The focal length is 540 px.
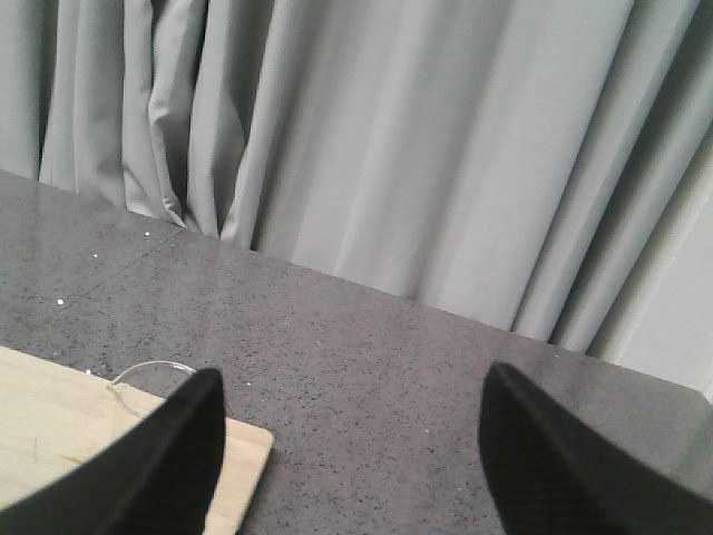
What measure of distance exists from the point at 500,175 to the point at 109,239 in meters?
0.44

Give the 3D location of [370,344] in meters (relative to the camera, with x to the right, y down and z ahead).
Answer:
(0.010, 0.091, 0.556)

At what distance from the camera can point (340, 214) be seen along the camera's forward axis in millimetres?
672

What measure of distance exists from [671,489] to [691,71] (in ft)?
2.04

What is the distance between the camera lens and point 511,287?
65.5 cm

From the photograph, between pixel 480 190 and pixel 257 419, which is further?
pixel 480 190

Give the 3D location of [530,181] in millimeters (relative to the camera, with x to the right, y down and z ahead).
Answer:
(189, -83, 609)

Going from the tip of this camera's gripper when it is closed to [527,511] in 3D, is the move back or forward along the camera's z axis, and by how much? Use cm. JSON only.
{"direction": "back", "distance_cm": 2.6}

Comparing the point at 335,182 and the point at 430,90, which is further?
the point at 335,182

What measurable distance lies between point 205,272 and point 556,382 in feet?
1.30

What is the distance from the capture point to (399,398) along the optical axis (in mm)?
485

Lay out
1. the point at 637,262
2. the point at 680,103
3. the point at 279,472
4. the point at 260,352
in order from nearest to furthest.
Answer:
1. the point at 279,472
2. the point at 260,352
3. the point at 680,103
4. the point at 637,262

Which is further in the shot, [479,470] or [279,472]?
[479,470]

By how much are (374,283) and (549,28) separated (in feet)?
1.12

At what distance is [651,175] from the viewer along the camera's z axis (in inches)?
23.64

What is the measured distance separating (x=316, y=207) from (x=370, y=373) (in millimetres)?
252

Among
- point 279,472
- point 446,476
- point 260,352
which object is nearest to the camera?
point 279,472

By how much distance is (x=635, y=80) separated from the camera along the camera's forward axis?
1.840 ft

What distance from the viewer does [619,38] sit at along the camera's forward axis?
546mm

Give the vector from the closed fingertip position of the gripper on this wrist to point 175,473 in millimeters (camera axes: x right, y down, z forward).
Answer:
(-29, 1, -34)

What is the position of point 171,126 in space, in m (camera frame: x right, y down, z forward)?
(-0.219, -0.149, 0.632)

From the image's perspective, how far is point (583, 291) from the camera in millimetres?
662

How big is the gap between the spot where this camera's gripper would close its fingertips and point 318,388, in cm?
36.1

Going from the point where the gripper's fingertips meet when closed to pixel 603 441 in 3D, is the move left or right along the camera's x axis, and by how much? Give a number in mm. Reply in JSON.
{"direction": "right", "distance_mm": 36}

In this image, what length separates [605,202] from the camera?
0.62 metres

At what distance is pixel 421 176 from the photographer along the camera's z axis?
0.63 meters

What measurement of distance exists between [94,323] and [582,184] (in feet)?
1.67
